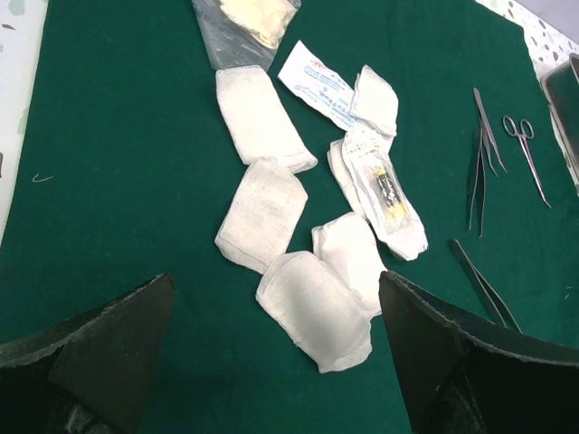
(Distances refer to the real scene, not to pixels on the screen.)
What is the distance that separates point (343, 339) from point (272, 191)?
0.340 ft

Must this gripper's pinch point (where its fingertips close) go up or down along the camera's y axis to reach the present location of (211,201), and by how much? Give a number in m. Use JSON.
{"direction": "up", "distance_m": 0.036}

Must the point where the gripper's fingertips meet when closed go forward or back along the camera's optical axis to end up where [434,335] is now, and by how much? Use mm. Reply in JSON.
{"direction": "back", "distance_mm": 56}

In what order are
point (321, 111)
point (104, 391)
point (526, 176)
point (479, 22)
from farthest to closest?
1. point (479, 22)
2. point (526, 176)
3. point (321, 111)
4. point (104, 391)

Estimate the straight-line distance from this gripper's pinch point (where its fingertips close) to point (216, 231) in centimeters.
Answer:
8.1

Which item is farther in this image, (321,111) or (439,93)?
(439,93)

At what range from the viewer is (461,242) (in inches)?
12.86

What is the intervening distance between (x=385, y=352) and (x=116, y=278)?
183 millimetres

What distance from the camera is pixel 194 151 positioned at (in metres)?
0.224

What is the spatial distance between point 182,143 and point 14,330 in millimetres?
130

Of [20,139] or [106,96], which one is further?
[106,96]

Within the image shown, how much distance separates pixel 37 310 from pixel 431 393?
171 mm

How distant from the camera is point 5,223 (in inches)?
6.55

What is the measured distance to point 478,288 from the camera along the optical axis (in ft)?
1.036

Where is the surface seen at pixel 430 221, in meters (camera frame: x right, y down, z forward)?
(0.120, 0.001, 0.314)

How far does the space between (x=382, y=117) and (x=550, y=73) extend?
41.0 centimetres

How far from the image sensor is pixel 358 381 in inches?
9.16

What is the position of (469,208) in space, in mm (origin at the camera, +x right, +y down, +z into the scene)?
(172, -11, 348)

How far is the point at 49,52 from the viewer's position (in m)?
0.198

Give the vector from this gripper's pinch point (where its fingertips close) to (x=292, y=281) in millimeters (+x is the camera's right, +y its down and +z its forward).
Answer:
(6, 14, 70)

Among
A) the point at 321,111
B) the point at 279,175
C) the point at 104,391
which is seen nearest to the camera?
the point at 104,391

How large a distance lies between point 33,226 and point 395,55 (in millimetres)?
349

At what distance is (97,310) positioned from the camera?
10.3cm

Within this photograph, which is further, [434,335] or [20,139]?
[20,139]

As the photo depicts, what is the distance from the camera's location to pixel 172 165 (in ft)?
0.704

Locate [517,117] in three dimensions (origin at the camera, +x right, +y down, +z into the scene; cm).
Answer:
(29.4, -13.5, 46.0)

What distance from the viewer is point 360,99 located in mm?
307
